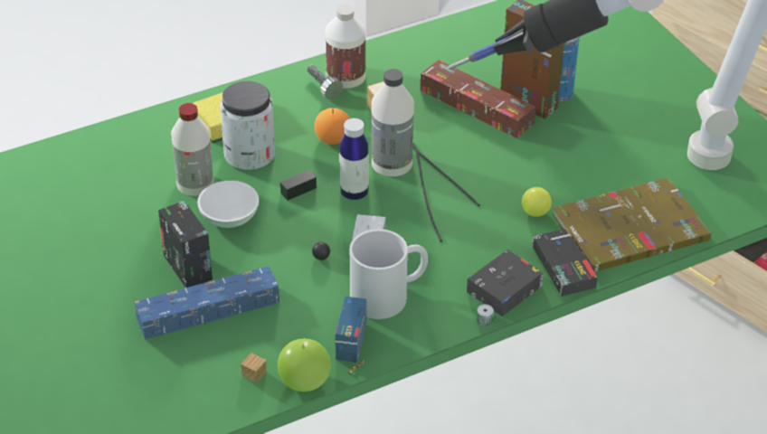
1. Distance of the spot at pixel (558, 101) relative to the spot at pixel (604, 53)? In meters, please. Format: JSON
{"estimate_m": 0.18}
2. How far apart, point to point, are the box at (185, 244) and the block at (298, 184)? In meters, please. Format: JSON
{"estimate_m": 0.27}
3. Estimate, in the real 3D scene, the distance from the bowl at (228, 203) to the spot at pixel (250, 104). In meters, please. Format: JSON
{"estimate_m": 0.16}
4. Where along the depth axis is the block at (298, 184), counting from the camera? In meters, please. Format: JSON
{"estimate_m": 2.57}
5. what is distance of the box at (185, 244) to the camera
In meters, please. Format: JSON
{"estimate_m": 2.37}
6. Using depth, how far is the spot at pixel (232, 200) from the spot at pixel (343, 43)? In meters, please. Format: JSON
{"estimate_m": 0.35}
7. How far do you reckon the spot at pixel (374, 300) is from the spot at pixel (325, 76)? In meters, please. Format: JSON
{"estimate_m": 0.56}
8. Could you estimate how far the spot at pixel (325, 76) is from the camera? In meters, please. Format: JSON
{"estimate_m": 2.77}
